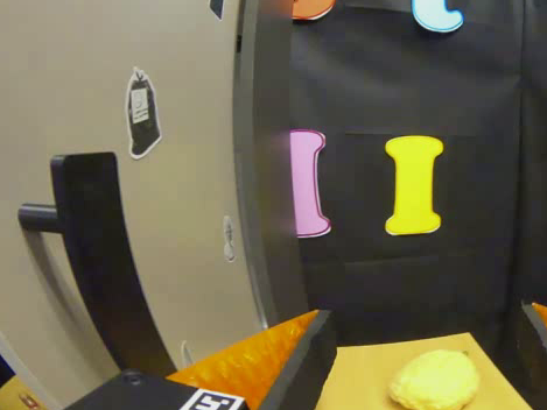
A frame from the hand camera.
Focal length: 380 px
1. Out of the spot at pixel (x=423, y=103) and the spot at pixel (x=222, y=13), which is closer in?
the spot at pixel (x=222, y=13)
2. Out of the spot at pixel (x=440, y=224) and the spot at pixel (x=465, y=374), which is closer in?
the spot at pixel (x=465, y=374)
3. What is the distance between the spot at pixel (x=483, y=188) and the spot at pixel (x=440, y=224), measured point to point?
14.8 cm
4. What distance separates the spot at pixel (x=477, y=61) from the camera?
73.2 cm
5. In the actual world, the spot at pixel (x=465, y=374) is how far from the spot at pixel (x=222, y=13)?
63.1 cm
